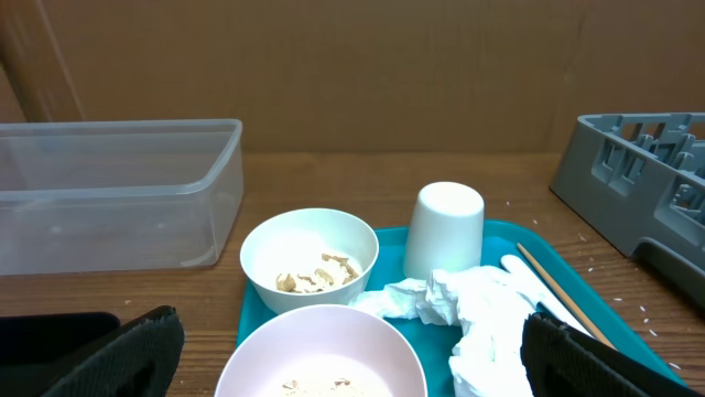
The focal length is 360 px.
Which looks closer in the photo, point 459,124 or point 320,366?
point 320,366

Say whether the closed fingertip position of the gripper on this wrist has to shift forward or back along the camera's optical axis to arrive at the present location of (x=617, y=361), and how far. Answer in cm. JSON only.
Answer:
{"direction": "back", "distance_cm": 2.8}

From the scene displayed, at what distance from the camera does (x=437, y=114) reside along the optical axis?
58.5 centimetres

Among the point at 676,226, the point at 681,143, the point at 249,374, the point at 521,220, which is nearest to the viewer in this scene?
the point at 249,374

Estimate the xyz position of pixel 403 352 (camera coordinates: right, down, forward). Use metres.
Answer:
(0.032, 0.096, 0.225)

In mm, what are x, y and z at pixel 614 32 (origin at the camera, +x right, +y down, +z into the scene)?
(388, -248, 527)

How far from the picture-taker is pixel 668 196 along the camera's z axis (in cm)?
33.8

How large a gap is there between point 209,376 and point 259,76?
43.3 centimetres

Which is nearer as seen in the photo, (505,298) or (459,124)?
(505,298)

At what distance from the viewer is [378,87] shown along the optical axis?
0.56 meters

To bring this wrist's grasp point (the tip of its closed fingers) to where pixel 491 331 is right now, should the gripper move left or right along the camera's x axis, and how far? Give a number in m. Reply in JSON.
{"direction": "right", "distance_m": 0.092}

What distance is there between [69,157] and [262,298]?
365 millimetres

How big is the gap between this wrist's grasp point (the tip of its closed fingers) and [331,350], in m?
0.17

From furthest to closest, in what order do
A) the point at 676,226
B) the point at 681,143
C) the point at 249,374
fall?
the point at 681,143, the point at 676,226, the point at 249,374

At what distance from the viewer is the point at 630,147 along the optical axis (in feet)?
1.23

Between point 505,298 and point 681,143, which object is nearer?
point 505,298

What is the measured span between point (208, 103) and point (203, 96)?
0.01m

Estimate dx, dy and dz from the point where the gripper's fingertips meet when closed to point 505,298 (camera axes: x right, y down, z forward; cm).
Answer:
(11.1, 3.8, 16.3)

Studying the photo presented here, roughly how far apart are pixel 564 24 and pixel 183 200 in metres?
0.56

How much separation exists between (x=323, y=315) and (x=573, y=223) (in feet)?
1.14

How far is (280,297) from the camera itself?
0.871ft

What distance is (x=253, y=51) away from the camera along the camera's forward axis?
532 millimetres

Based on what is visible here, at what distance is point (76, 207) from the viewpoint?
0.30 m

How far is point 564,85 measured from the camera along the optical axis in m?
0.56

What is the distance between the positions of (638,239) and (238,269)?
1.347ft

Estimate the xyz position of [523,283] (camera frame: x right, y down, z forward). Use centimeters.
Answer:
(13.4, 6.6, 27.9)

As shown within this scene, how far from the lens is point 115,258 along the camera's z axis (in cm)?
34.6
